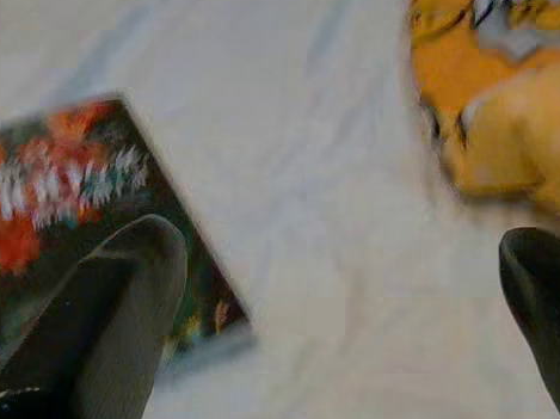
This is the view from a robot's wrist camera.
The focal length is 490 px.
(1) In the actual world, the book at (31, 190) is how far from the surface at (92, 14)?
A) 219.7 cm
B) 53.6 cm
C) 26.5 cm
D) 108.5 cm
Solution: C)
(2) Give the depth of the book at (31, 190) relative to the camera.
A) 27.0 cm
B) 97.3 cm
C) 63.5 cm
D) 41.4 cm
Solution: A)
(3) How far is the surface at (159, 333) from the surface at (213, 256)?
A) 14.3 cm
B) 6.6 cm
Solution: A)
